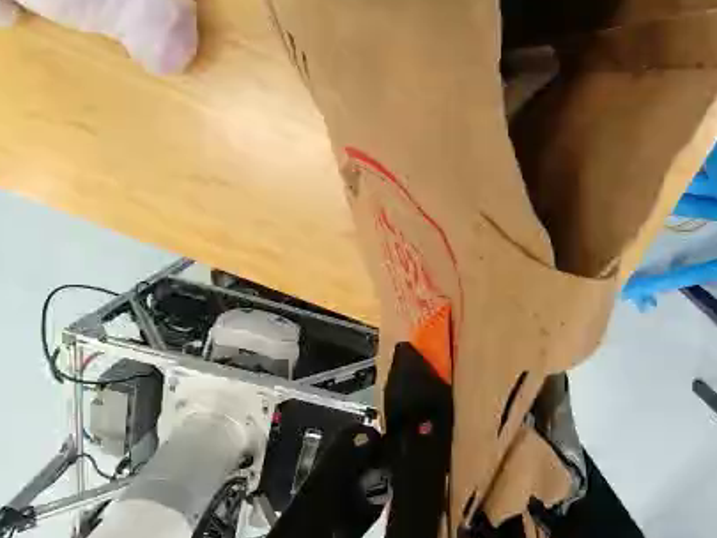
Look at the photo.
[request] What is the distance between the camera and the spot at pixel <92, 105>?
[reply] 50.4 centimeters.
[request] What is the distance between the camera and the spot at pixel <243, 73>?
[reply] 45.9 centimeters.
[request] What is the distance between the camera and the spot at pixel <356, 508>?
[reply] 12.6 centimeters.
[request] What is the distance between the camera and the spot at pixel <197, 41>?
[reply] 43.8 centimeters.
[request] What is the distance between the camera and the spot at pixel <650, 452>?
[reply] 137.9 centimeters.
[request] What is the distance between the camera and the spot at pixel <700, 407>?
[reply] 127.3 centimeters.
